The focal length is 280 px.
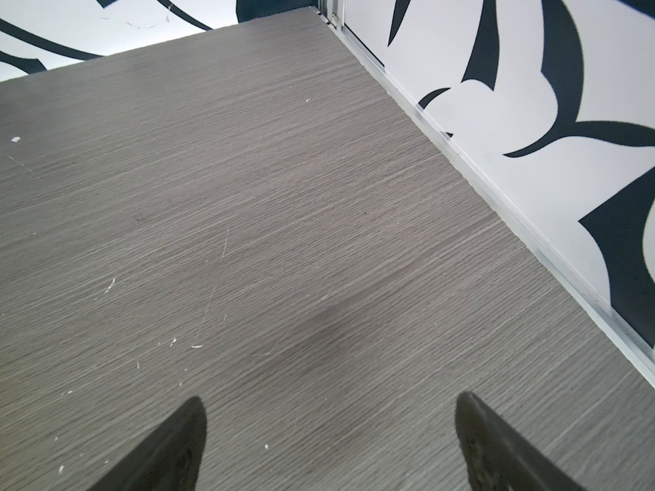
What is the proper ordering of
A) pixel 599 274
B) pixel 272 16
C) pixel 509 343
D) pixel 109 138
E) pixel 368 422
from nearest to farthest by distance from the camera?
pixel 368 422, pixel 509 343, pixel 599 274, pixel 109 138, pixel 272 16

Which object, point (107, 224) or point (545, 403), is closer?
point (545, 403)

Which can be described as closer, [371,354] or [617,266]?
[371,354]

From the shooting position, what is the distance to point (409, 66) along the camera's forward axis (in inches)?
14.29

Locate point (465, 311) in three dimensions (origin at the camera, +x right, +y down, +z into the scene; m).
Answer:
(0.108, 0.049, 0.211)

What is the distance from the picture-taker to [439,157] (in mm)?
289

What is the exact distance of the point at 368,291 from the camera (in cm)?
21.8

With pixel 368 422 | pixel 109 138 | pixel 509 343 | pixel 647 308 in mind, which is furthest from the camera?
pixel 109 138

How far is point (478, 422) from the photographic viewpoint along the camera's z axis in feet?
0.26

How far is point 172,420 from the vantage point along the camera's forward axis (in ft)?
0.27

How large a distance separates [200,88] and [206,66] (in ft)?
0.14

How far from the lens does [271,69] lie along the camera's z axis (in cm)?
36.0

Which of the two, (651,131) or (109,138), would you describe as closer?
(651,131)

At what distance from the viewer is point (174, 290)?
0.727 feet

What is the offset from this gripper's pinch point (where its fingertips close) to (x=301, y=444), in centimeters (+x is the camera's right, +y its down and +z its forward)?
(-1.9, 6.7, 7.9)

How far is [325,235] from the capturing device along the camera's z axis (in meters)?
0.24

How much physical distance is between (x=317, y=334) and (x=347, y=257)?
0.06 meters

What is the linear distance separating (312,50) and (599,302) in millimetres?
435

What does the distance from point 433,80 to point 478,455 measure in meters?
0.37

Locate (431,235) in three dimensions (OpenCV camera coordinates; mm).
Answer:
(93, -8, 244)

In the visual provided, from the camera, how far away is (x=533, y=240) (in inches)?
11.43

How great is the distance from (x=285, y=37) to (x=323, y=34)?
0.06m

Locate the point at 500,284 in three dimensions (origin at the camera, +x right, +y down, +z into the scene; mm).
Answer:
(144, 31, 222)

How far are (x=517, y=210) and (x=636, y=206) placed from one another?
10.0 cm

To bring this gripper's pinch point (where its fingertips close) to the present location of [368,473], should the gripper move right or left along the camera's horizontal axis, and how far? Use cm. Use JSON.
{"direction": "right", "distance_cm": 2.3}

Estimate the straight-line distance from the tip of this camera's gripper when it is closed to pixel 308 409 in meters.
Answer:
0.10

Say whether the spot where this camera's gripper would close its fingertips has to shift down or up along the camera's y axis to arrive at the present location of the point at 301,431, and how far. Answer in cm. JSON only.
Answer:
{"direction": "down", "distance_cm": 6.1}
